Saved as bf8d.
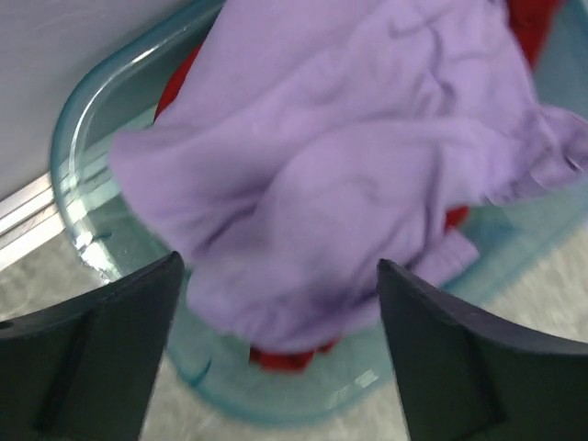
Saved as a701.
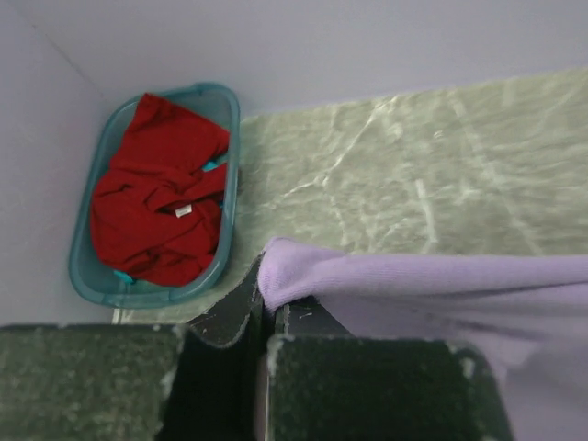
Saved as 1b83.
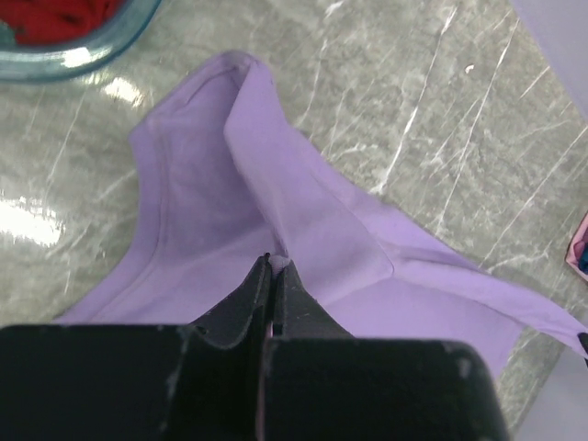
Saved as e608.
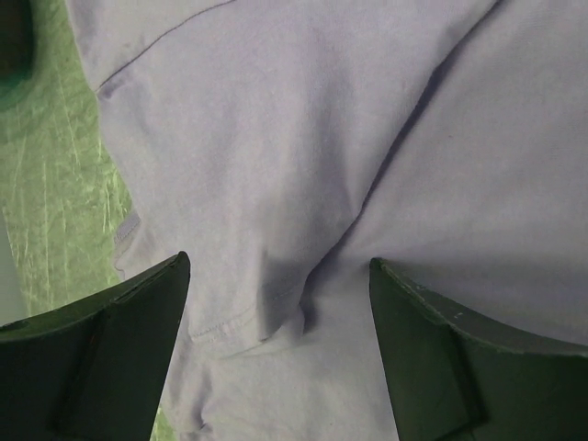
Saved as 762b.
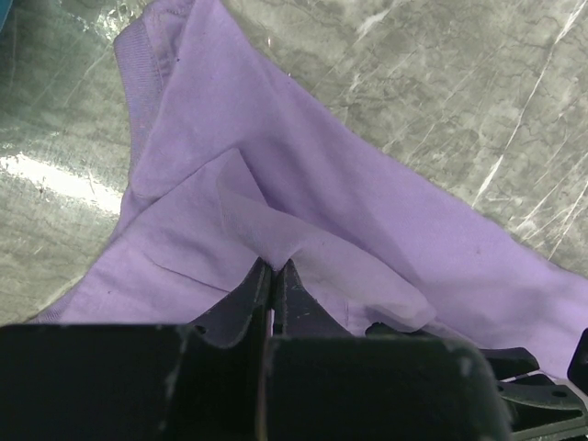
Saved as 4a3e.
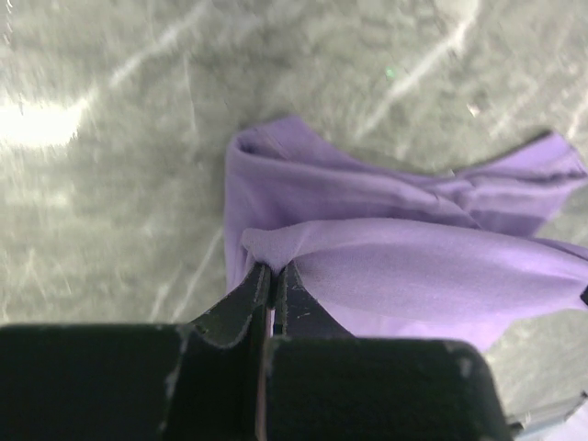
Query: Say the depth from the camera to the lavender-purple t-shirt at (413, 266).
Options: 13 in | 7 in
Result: 7 in
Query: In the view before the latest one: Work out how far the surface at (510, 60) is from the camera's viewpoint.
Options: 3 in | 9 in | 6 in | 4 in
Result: 9 in
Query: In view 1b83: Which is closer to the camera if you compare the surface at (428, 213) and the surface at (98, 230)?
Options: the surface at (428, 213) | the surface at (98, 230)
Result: the surface at (98, 230)
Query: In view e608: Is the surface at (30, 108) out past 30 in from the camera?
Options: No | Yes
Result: No
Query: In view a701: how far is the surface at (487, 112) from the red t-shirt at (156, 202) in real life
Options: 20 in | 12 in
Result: 20 in
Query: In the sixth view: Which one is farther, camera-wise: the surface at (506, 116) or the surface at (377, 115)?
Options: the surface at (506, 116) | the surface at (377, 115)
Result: the surface at (506, 116)
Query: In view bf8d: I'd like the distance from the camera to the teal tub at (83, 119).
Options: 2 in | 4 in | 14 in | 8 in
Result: 8 in
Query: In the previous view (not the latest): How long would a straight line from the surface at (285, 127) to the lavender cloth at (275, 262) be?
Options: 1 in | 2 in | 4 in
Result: 4 in
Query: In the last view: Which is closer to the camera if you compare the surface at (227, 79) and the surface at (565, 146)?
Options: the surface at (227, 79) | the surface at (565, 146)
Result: the surface at (227, 79)
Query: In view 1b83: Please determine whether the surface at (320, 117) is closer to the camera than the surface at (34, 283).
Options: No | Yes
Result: No
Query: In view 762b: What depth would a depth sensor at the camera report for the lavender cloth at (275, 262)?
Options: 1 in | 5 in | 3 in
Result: 5 in
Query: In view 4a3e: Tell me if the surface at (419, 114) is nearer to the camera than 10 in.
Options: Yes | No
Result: Yes
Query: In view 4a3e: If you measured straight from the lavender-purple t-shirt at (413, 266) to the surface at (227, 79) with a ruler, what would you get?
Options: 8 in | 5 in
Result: 5 in
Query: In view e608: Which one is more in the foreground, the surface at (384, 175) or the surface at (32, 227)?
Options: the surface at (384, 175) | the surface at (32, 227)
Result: the surface at (384, 175)
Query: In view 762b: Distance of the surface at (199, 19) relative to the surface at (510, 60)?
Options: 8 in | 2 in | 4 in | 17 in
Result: 8 in
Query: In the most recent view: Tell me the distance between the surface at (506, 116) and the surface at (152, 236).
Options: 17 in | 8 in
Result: 8 in
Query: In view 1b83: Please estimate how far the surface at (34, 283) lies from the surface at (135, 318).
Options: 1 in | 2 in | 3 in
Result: 3 in
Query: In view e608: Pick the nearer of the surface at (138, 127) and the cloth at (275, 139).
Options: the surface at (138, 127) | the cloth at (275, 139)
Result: the cloth at (275, 139)
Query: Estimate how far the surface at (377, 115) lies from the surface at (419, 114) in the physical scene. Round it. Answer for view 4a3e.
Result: 1 in
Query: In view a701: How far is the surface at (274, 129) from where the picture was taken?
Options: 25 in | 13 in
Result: 25 in
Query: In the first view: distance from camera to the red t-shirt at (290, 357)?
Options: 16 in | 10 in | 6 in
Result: 10 in
